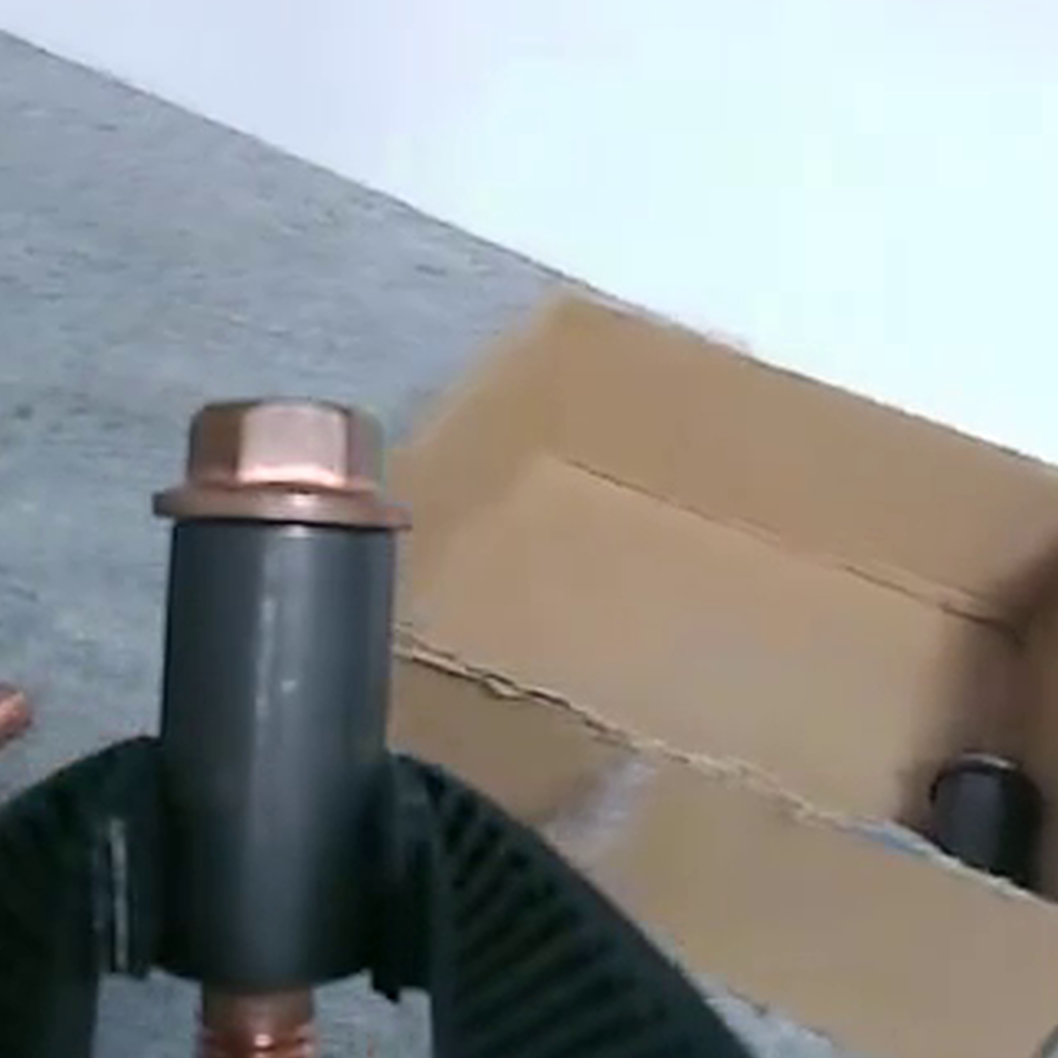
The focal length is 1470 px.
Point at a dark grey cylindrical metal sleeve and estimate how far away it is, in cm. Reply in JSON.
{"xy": [283, 607], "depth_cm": 11.3}
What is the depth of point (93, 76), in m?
0.597
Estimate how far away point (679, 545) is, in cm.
38.3
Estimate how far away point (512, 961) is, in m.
0.100
